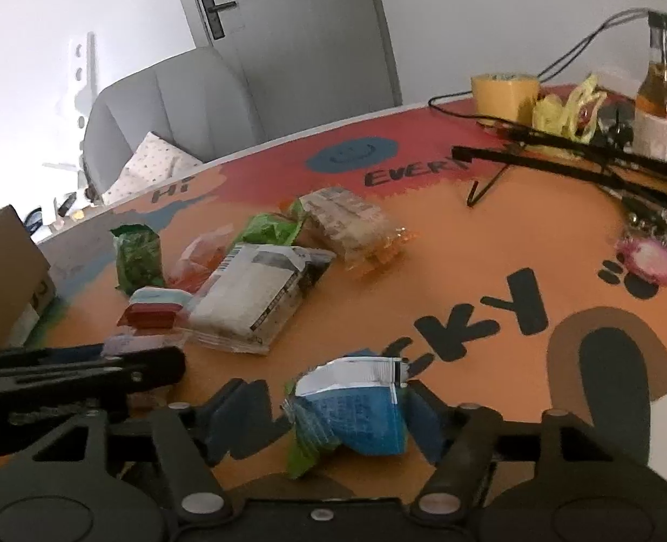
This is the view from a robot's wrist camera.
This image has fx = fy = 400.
Estimate how far from the lens the spot at (134, 66) is. I need it in cm. Reply in plain English.
Roughly 153.2 centimeters.
I'd like the distance from the camera to the spot at (551, 300). I need it in cm. Reply in plain English.
Somewhere near 19.0 centimeters.
Distance, the spot at (521, 334) to the spot at (285, 69), in cm? Reply in plain English.
I get 185.6 centimeters.
I'm checking: the spot at (462, 290) further than 30 centimeters from the camera?
no
Could you estimate how far the spot at (578, 342) is from the camera, in cm? Reply in plain English.
It's 16.6 centimeters away.
Roughly how far is the spot at (101, 113) from the spot at (134, 66) in the actual scene, in cm? Reply in plain English.
It's about 85.3 centimeters.
